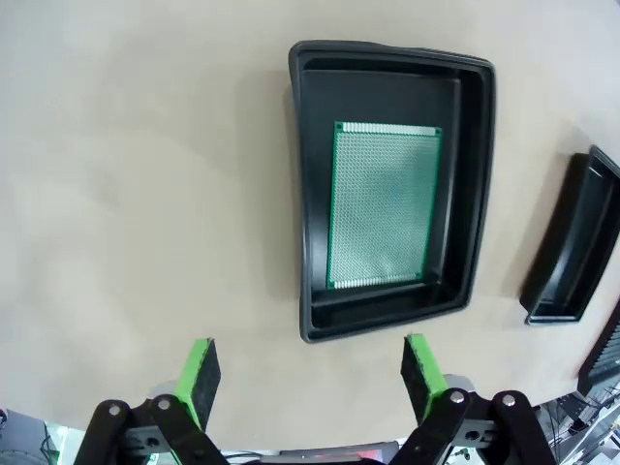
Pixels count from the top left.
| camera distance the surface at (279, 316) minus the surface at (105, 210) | 0.06m |
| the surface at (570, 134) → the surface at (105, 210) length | 0.40m |
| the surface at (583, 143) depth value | 0.27m |
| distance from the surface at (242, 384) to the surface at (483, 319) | 0.24m |
